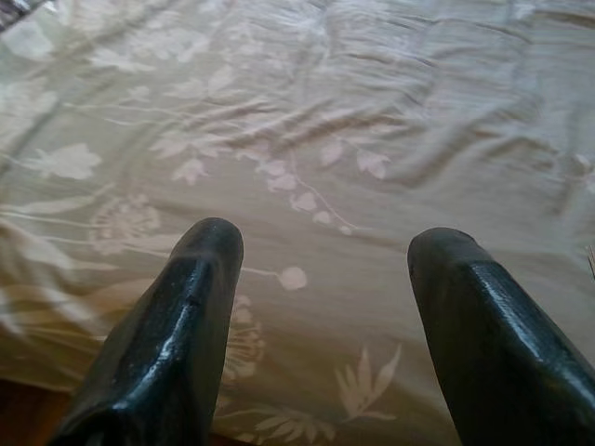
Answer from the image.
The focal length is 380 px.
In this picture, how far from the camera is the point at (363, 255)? 12.5 inches
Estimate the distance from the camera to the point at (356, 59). 18.4 inches
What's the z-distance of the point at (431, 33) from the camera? 20.5 inches
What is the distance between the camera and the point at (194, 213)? 12.8 inches
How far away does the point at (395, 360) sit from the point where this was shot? 11.1 inches
